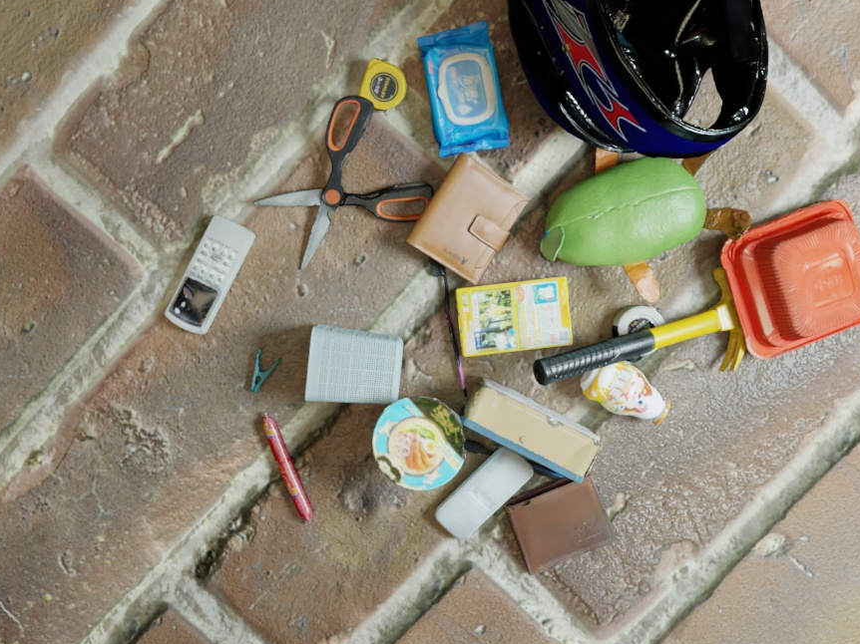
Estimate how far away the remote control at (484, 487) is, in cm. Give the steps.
Opposite edges: (446, 531), (522, 456)
Physical size across the line of sight ≈ 13.5 cm
Size in pixels = sqrt((522 - 446)^2 + (531 - 456)^2) = 107 px
Focal length ≈ 920 px
Depth = focal length * physical size / size in pixels = 920 * 13.5 / 107 = 116.1 cm
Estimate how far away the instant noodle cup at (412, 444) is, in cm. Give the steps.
Opposite edges: (371, 441), (465, 441)
Physical size across the line of sight ≈ 11.5 cm
Size in pixels = 465 - 371 = 94 px
Depth = focal length * physical size / size in pixels = 920 * 11.5 / 94 = 112.6 cm
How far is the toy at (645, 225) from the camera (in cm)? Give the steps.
Opposite edges: (545, 225), (750, 225)
Physical size across the line of sight ≈ 25.0 cm
Size in pixels = 750 - 545 = 205 px
Depth = focal length * physical size / size in pixels = 920 * 25.0 / 205 = 112.2 cm
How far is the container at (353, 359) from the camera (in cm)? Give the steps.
Opposite edges: (307, 365), (402, 365)
Physical size across the line of sight ≈ 11.7 cm
Size in pixels = 402 - 307 = 95 px
Depth = focal length * physical size / size in pixels = 920 * 11.7 / 95 = 113.3 cm
